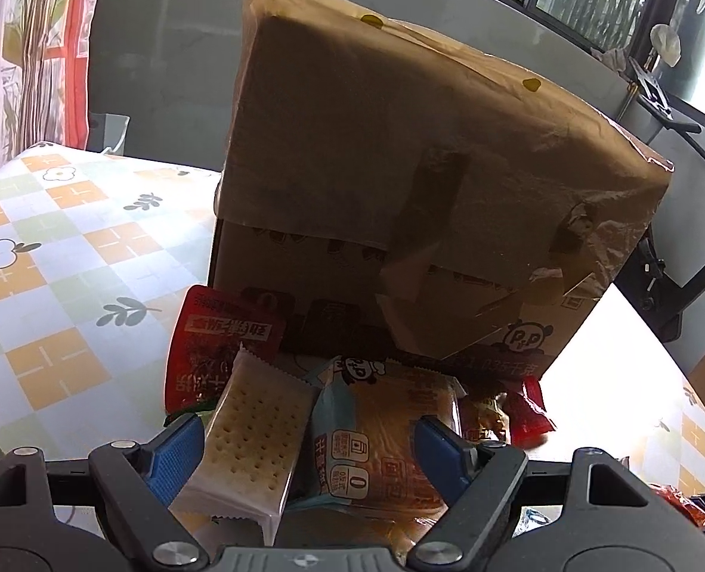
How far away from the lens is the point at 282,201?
0.792 ft

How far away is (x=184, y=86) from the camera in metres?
1.30

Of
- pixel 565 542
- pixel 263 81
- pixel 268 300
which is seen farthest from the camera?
pixel 268 300

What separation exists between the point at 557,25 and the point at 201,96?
1499mm

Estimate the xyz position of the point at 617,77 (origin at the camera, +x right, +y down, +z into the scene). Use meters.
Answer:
(1.230, -0.964, 1.619)

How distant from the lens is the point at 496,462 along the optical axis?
91mm

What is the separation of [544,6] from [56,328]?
80.91 inches

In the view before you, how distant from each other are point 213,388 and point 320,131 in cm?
16.0

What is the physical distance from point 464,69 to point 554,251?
14.0 centimetres

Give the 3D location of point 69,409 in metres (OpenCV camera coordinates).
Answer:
(-0.162, 0.069, 0.212)

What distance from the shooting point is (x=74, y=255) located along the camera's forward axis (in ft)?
1.04

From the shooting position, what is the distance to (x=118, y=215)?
38.3 cm

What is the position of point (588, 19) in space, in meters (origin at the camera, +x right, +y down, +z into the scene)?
(1.131, -1.255, 1.596)

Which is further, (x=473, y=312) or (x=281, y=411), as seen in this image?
(x=473, y=312)

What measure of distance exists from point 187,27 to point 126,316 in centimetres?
128.4

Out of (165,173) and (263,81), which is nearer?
(263,81)

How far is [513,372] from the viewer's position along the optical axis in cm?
35.7

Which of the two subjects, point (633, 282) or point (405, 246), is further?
point (633, 282)

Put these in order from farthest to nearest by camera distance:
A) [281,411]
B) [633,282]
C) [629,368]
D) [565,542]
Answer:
[633,282]
[629,368]
[281,411]
[565,542]

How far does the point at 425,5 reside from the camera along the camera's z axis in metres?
1.32

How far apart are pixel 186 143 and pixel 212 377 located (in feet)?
4.53

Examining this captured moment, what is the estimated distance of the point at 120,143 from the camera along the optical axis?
3.065 ft

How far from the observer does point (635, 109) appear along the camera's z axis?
1.62 m
